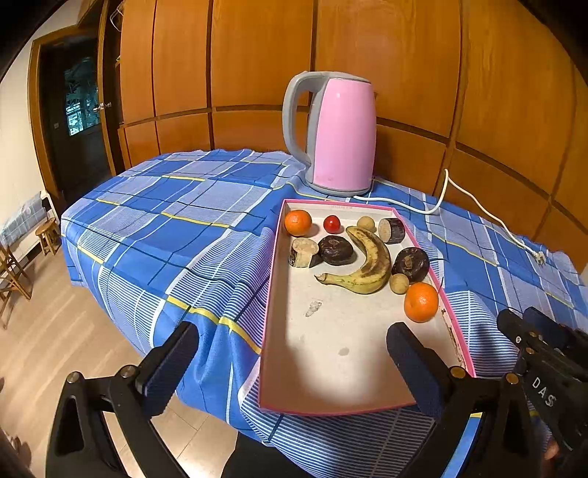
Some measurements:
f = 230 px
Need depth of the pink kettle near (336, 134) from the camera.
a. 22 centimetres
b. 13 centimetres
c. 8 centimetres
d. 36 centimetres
d.
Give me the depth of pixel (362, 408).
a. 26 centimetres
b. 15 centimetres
b.
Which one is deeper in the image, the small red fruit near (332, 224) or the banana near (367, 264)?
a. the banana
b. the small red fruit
b.
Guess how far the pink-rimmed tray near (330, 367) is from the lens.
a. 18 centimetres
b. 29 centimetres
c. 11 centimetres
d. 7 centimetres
a.
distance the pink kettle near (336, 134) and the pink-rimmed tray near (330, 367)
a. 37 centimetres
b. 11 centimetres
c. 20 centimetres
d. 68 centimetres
a.
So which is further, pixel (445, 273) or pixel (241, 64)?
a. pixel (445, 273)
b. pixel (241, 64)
b.
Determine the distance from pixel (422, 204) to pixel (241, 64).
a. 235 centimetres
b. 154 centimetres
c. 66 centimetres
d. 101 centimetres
c.
